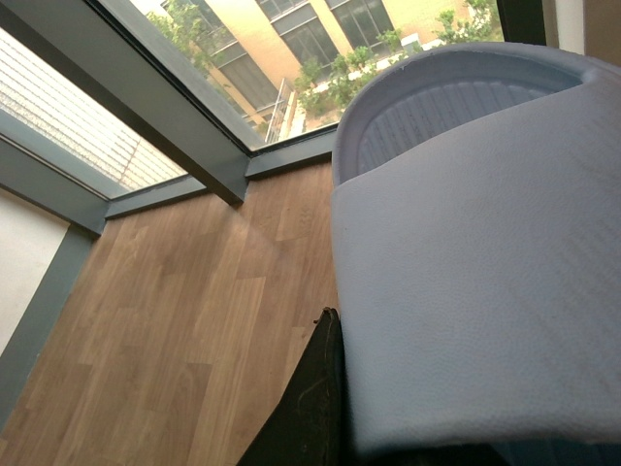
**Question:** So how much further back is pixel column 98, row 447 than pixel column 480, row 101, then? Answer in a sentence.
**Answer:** I'd say 0.890 m.

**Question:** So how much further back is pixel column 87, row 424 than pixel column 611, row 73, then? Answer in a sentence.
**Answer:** I'd say 0.987 m.

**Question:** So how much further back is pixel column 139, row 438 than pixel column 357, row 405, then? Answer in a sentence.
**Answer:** I'd say 0.870 m.

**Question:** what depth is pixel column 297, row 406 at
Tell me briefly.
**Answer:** Approximately 0.065 m.

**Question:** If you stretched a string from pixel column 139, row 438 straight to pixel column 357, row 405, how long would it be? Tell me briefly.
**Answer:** ~1.072 m

